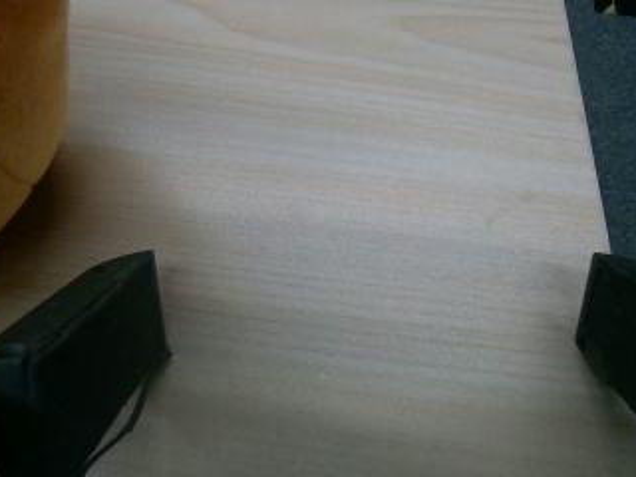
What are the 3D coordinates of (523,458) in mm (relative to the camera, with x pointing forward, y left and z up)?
(85, -41, -44)

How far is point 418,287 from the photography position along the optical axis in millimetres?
102

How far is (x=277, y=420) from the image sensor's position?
9.0cm

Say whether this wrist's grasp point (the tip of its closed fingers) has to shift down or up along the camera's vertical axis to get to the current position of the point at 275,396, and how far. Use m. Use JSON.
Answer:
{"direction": "down", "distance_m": 0.027}

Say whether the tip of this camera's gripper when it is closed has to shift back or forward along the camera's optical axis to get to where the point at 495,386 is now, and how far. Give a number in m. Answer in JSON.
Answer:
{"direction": "back", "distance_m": 0.020}

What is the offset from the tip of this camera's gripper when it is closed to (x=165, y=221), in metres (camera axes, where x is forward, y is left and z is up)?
(0.000, 0.051, 0.011)

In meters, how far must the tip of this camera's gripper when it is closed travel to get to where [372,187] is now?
0.020

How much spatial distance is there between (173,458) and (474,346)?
6.7 centimetres

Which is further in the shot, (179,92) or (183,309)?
(179,92)

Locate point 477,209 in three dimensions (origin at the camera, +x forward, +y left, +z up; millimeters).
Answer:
(111, -42, 8)

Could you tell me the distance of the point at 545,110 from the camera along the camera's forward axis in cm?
12.6

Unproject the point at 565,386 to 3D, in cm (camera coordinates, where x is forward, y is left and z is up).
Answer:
(9.1, -5.3, -3.2)

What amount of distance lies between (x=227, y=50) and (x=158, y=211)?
0.202ft

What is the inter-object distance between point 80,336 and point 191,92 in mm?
92

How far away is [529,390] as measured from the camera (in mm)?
91

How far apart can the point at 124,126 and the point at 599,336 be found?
0.426 ft

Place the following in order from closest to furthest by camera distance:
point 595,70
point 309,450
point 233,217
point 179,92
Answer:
point 309,450 < point 233,217 < point 179,92 < point 595,70

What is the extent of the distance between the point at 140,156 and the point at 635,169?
0.974m

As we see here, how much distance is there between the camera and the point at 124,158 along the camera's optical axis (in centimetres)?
12.2

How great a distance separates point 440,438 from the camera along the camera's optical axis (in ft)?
0.287

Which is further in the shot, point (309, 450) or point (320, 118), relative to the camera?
point (320, 118)

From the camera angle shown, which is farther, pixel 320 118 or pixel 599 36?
pixel 599 36

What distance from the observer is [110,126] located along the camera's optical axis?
0.419 feet

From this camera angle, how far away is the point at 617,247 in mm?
751

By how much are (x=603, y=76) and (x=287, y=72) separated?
1069 mm

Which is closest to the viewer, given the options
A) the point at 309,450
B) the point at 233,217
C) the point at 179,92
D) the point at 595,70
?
the point at 309,450

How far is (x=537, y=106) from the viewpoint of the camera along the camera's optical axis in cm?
12.7
